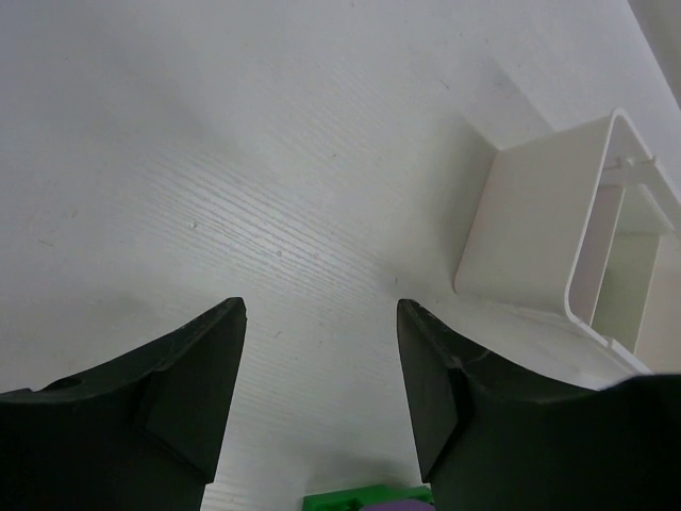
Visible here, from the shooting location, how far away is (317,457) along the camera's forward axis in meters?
0.25

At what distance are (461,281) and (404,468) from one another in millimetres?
139

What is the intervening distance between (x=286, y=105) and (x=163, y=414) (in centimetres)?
18.9

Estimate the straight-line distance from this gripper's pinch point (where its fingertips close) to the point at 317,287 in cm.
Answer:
9.6

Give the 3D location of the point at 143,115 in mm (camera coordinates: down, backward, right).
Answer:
(-67, -188, -91)

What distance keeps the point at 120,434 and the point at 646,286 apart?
0.42 meters

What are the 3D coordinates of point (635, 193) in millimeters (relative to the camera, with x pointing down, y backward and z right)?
(-54, -325, 231)

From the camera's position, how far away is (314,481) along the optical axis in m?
0.25

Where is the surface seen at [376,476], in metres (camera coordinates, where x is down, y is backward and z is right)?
(0.144, -0.278, 0.022)

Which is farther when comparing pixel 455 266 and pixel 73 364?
pixel 455 266

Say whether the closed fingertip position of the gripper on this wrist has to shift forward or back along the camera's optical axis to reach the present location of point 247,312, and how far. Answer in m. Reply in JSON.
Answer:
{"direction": "forward", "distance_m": 0.071}

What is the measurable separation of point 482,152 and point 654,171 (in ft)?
0.40

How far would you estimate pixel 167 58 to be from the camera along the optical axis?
193mm

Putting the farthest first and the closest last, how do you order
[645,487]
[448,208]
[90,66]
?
[448,208], [90,66], [645,487]

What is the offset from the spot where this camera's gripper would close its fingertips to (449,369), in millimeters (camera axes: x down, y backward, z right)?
(6, 66, 27)

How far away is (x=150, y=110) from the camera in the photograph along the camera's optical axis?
0.19 meters

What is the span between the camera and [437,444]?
92 millimetres

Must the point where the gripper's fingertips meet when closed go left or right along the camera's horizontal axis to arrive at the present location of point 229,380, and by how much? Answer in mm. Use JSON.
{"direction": "left", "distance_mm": 29}

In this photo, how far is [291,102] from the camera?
230 mm

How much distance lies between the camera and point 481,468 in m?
0.07

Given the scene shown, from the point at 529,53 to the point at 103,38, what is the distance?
332 mm

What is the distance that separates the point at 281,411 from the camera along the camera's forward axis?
0.23 m

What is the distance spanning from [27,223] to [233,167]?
0.09 m

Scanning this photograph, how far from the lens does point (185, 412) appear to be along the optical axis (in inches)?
3.58

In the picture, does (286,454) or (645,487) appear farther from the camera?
(286,454)

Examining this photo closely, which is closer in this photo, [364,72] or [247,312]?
[247,312]

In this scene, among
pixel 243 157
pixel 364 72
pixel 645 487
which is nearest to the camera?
pixel 645 487
